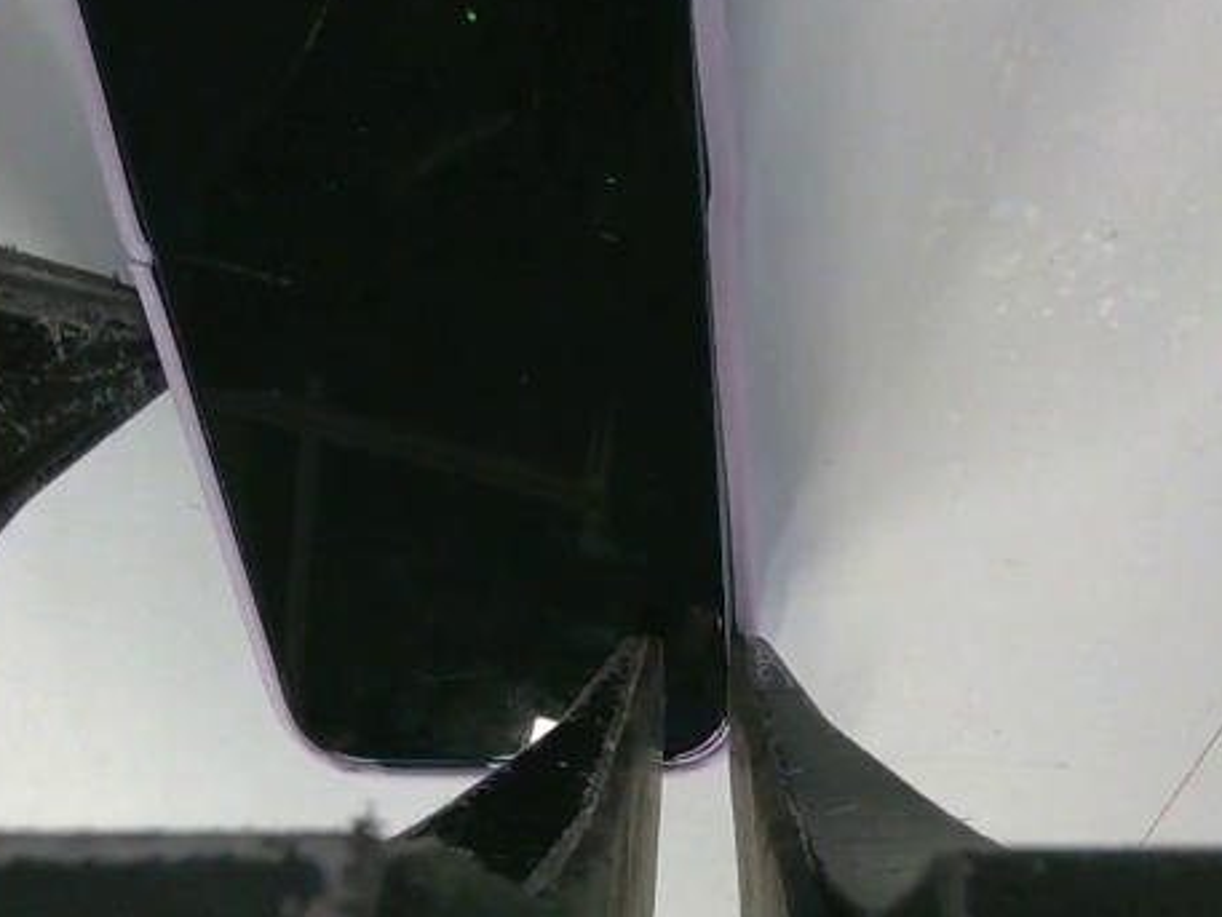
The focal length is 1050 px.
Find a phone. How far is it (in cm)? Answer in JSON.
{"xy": [402, 121], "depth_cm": 12.7}
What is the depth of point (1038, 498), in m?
0.151
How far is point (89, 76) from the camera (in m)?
0.126
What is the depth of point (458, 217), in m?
0.131
